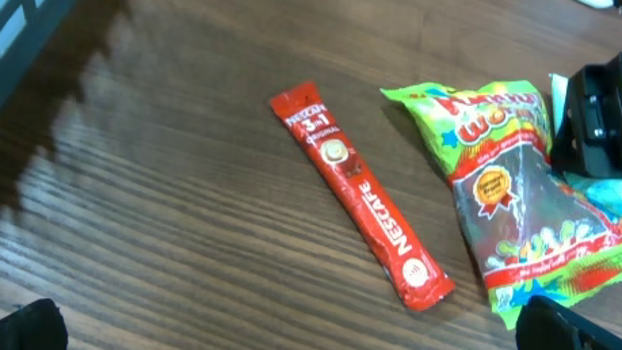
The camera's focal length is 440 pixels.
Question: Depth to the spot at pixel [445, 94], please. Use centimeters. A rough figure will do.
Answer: Its depth is about 30 cm.

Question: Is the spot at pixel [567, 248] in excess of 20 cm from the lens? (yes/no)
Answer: Yes

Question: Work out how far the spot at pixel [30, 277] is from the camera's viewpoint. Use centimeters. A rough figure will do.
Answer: About 20 cm.

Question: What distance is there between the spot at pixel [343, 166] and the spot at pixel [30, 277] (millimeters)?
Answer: I'd say 175 mm.

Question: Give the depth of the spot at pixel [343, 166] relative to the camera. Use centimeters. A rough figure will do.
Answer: Somewhere near 27 cm.

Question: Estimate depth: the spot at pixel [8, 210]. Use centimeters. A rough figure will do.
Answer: Estimated at 21 cm.

